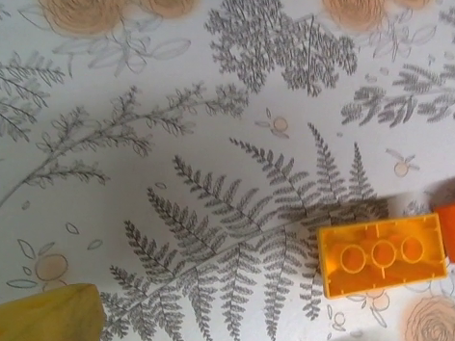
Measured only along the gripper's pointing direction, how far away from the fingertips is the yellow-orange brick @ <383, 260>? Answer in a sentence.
Ignoring sideways offset, the yellow-orange brick @ <383, 260> is ahead of the fingertips along the gripper's pointing direction by 7.3 cm.
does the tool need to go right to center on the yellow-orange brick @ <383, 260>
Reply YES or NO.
YES
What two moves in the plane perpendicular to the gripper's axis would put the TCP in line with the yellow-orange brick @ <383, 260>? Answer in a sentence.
In the gripper frame, pointing the fingers straight at the yellow-orange brick @ <383, 260> calls for a shift of 4.8 cm to the right and 5.1 cm down.
